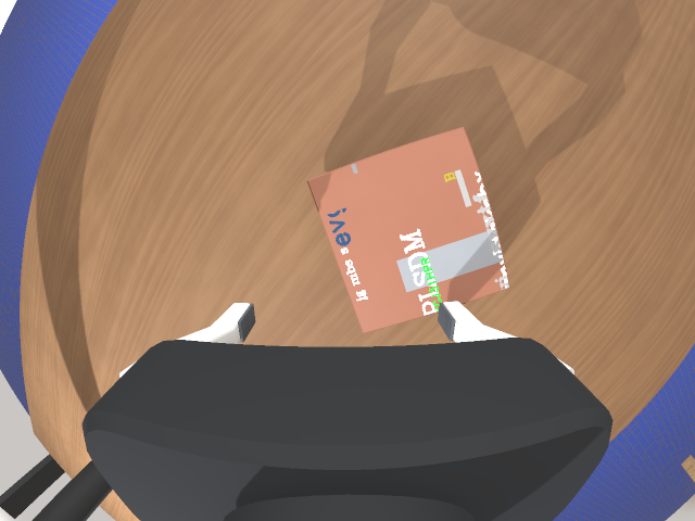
more distant: the spot at (105, 103) or the spot at (622, 151) ... The spot at (105, 103)
lens-to-box located at (412, 230) distance ... 0.146 m
the box located at (412, 230) / the spot at (622, 151) distance ... 0.176 m
range offset the spot at (65, 376) behind the spot at (623, 193) ... 0.137 m
distance camera to the spot at (433, 70) ... 0.158 m
